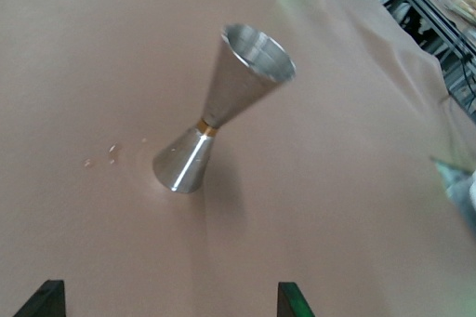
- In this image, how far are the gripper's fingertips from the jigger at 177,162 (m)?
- 0.113 metres.
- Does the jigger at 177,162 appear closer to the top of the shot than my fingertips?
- Yes.
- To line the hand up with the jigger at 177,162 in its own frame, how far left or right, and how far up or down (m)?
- Left by 0.003 metres, up by 0.046 metres.
